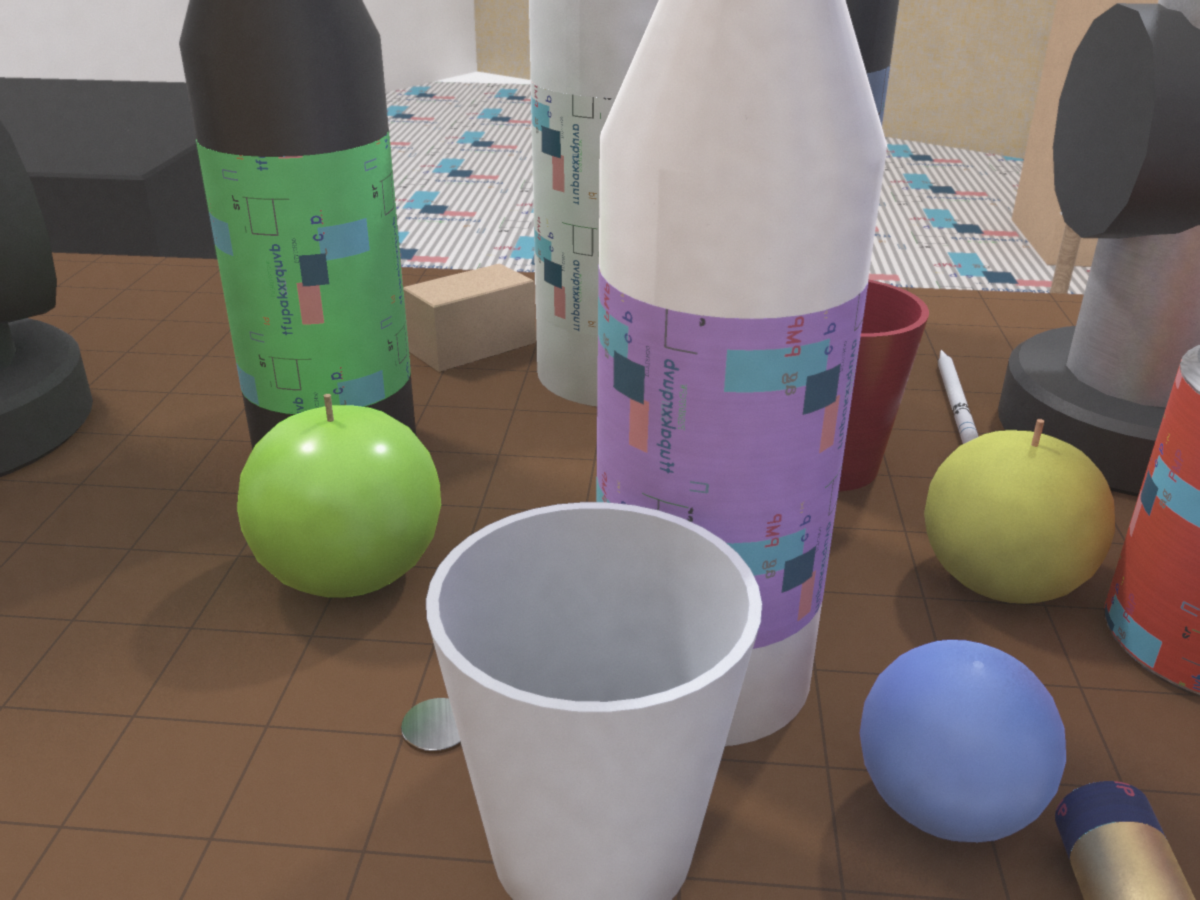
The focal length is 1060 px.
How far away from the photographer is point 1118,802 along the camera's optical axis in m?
0.293

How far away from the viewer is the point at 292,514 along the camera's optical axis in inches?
14.56

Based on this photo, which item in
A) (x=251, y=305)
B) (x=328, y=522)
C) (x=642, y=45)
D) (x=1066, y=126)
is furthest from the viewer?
(x=1066, y=126)

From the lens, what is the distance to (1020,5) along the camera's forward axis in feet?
11.532

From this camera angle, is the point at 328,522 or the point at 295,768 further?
the point at 328,522

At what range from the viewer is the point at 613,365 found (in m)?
0.299

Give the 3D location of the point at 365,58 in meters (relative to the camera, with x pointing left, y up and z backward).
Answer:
(0.089, 0.149, -0.404)

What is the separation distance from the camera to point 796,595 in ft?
1.061

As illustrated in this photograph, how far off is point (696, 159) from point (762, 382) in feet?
0.199

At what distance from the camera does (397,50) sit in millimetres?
4544

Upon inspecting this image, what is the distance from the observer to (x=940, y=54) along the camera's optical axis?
3727mm

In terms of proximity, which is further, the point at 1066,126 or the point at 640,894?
the point at 1066,126

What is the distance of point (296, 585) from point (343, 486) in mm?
46

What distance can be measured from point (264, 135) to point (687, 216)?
208mm

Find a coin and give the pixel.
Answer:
[431, 727]

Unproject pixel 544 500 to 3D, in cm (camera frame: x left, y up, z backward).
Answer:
(2.5, -2.2, -47.1)

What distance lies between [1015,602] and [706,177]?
9.10 inches

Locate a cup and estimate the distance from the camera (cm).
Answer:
[593,641], 31.4 cm

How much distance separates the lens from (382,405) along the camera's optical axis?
1.536ft
